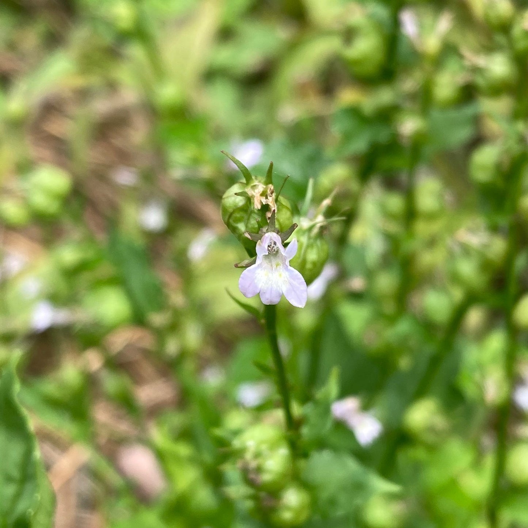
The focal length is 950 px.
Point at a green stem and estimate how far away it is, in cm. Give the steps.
Pixel: (278, 366)
Edges: (267, 305), (292, 438)
Size in the image = √((292 − 267)² + (438 − 305)²) = 135 px
Physical size ≈ 1.6 cm
Distance from the camera = focal length × physical size ÷ size in the image = 950 × 1.6 ÷ 135 = 11.3 cm
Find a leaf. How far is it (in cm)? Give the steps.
Pixel: (136, 276)
Edges: (114, 229), (152, 312)
Size in the image = √((152 − 114)² + (312 − 229)²) = 91 px
Physical size ≈ 1.6 cm
Distance from the camera = focal length × physical size ÷ size in the image = 950 × 1.6 ÷ 91 = 16.7 cm
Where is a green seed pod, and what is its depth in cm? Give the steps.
Pixel: (253, 206)
Edges: (229, 154), (253, 253)
Size in the image = √((253 − 229)² + (253 − 154)²) = 102 px
Physical size ≈ 1.1 cm
Distance from the camera = focal length × physical size ÷ size in the image = 950 × 1.1 ÷ 102 = 10.2 cm
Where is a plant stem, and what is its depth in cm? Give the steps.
Pixel: (511, 337)
Edges: (492, 527), (521, 155)
Size in the image = √((521 − 492)² + (527 − 155)²) = 373 px
Physical size ≈ 5.6 cm
Distance from the camera = focal length × physical size ÷ size in the image = 950 × 5.6 ÷ 373 = 14.3 cm
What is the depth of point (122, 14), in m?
0.190
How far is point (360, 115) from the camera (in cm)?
14.6
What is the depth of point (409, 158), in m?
0.151
